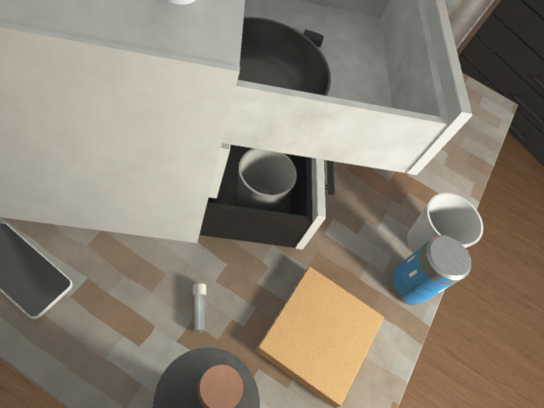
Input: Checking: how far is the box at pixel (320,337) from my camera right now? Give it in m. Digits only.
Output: 0.656
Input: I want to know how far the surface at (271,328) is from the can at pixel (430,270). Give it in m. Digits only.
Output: 0.229
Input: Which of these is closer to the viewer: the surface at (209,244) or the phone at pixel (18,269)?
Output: phone at pixel (18,269)
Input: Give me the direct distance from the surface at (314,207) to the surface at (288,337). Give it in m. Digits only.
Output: 0.182
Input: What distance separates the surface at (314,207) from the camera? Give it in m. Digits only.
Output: 0.661
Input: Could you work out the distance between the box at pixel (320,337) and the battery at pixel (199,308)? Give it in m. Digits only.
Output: 0.173
